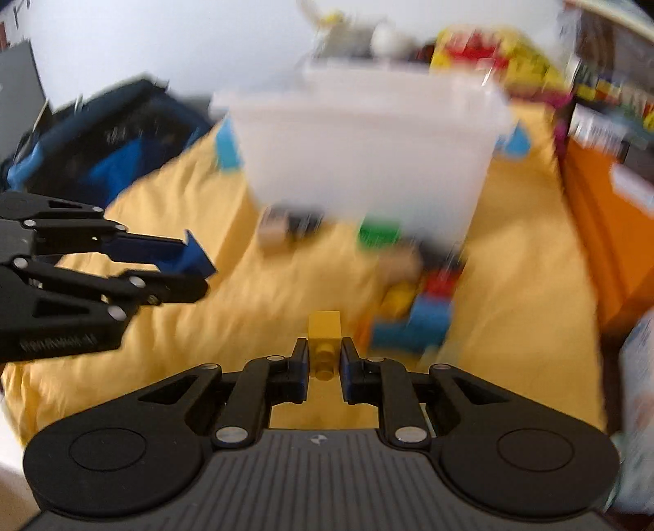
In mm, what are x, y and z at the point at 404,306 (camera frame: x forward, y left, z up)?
(224, -61, -24)

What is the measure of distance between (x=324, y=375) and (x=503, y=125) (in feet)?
0.63

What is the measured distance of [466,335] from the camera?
206 millimetres

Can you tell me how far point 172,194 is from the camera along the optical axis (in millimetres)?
370

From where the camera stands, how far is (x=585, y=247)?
253mm

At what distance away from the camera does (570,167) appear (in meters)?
0.32

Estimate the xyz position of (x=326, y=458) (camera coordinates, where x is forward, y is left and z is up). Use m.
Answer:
(0.049, -0.001, -0.034)

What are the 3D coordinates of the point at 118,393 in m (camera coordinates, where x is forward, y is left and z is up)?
(0.193, 0.166, -0.096)

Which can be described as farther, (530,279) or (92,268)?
(92,268)

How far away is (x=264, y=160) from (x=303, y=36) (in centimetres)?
64.5

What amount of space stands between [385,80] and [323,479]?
383 mm

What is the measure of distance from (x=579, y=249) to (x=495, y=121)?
0.651 feet

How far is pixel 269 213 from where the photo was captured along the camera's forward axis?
0.32m

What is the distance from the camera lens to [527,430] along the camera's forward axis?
49mm

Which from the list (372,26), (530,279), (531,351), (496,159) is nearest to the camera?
(531,351)

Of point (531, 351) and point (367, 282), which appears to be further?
point (367, 282)

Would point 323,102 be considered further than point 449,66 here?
No

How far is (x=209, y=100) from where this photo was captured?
0.89 metres

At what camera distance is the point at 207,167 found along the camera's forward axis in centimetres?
41.4

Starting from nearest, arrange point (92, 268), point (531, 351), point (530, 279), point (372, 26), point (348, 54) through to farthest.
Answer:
point (531, 351) < point (530, 279) < point (92, 268) < point (372, 26) < point (348, 54)

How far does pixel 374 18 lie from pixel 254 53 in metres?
0.41

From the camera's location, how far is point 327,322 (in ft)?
0.44

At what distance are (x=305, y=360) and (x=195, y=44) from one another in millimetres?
1068
